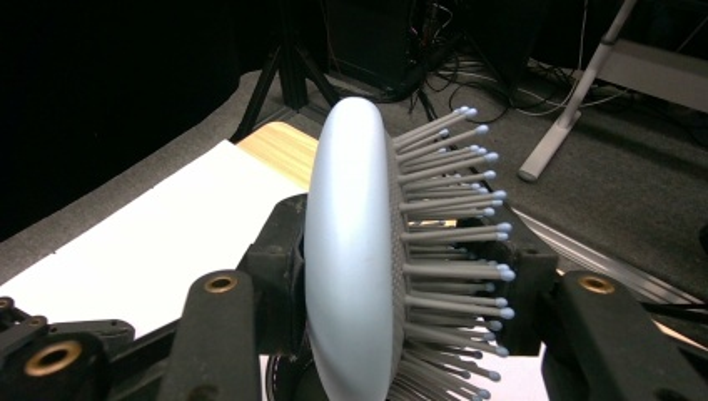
(1) Tell me how far into the scene point (114,47) sits, measured from the camera.
Solution: 1.0 m.
(2) What depth does the camera see point (74,268) at?
Solution: 0.4 m.
(3) Say how far point (688,298) is from point (209,77).
Solution: 1.7 m.
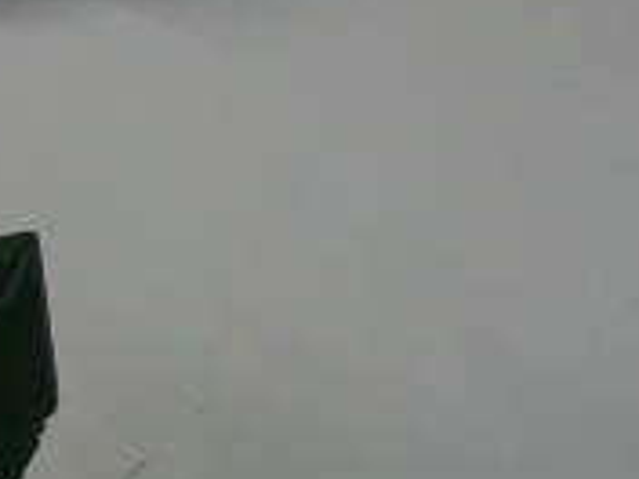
(4) Tell me how far into the scene point (230,12) sits, measured from the camera.
Solution: 0.3 m.
(5) What depth does the camera see point (452,201) at?
Solution: 0.2 m.
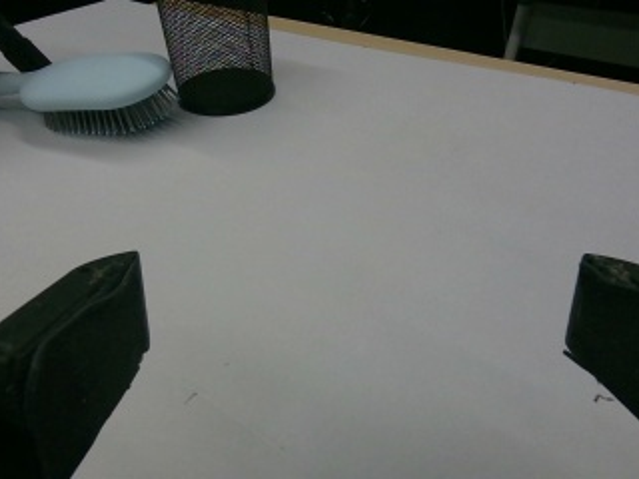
(6) Tell me how far into the scene point (142,144) sits, measured from the camera.
Solution: 0.3 m.
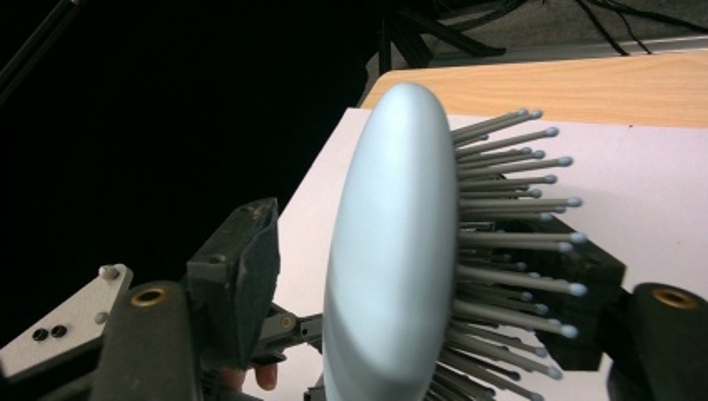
(7) Tell me how far into the scene point (273,94) sits, measured from the camera.
Solution: 1.3 m.
